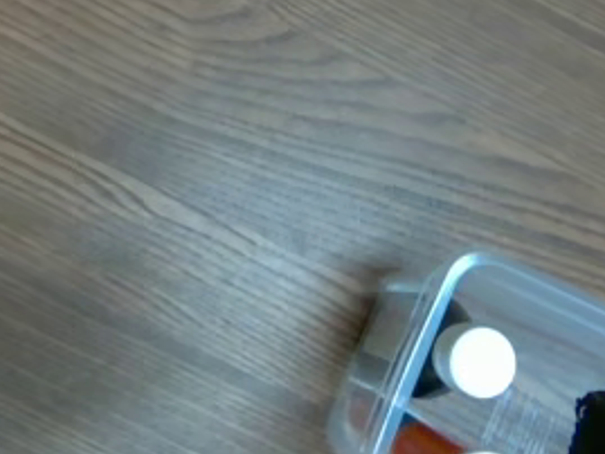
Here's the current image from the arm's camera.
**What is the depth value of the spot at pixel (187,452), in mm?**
Approximately 408 mm.

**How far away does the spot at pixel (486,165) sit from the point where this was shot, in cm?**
Around 45.9 cm.

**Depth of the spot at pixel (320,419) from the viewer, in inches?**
The depth is 16.8 in.

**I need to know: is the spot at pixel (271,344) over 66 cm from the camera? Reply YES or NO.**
NO

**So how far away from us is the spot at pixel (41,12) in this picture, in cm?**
Looks like 39.3 cm.

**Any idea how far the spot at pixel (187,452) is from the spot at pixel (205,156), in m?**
0.165 m

